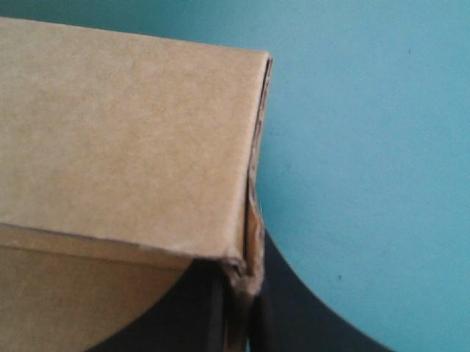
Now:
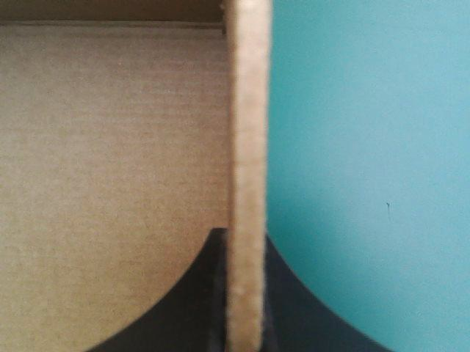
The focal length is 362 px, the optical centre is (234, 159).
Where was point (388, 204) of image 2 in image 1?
[407, 50]
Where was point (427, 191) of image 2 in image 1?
[448, 40]
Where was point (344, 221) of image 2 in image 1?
[360, 66]
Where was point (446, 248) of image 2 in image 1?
[455, 99]
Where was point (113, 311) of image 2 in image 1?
[187, 114]
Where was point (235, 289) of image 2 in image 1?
moved
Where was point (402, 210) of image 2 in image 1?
[420, 58]
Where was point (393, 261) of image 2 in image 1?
[403, 109]
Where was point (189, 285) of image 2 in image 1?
on the gripper
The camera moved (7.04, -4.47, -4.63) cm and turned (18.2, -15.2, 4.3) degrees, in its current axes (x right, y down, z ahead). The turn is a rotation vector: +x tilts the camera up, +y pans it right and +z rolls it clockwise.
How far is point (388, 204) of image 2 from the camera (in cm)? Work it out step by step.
Match in image 1: (407, 50)
Lens distortion: small
Corrected for the turn = (407, 50) rotated by (-18.2, 15.2, -4.3) degrees = (525, 142)
Shift in x = 525 - 388 = 137 px
Pixels from centre = 525 - 234 = 291 px
Depth = (focal length * move right - pixels from centre * move ahead) / shift = (362 * 7.04 - 291 * (-4.63)) / 137 = (2548.48 - (-1347.33)) / 137 = 3895.81 / 137 = 28.4 cm
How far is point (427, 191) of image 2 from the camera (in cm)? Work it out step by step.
Match in image 1: (448, 40)
Lens distortion: small
Corrected for the turn = (448, 40) rotated by (-18.2, 15.2, -4.3) degrees = (577, 126)
Shift in x = 577 - 427 = 150 px
Pixels from centre = 577 - 234 = 343 px
Depth = (focal length * move right - pixels from centre * move ahead) / shift = (362 * 7.04 - 343 * (-4.63)) / 150 = (2548.48 - (-1588.09)) / 150 = 4136.57 / 150 = 27.6 cm
